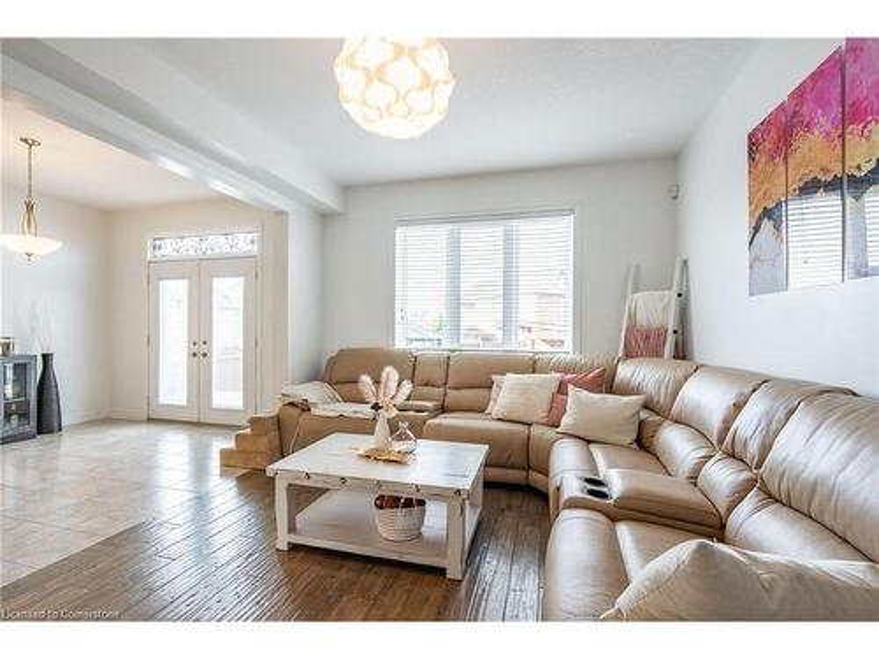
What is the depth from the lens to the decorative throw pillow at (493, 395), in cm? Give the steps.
Opposite edges: (498, 375), (490, 414)
Actual size across the view ≈ 35.3 cm
Size in pixels = sqrt((498 - 490)^2 + (414 - 375)^2) = 40 px
Focal length ≈ 410 px
Distance from the camera = focal length * actual size / size in pixels = 410 * 35.3 / 40 = 361.8 cm
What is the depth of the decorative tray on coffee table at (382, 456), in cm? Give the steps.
Opposite edges: (357, 452), (413, 458)
Actual size across the view ≈ 30.4 cm
Size in pixels = sqrt((413 - 357)^2 + (458 - 452)^2) = 56 px
Distance from the camera = focal length * actual size / size in pixels = 410 * 30.4 / 56 = 222.6 cm
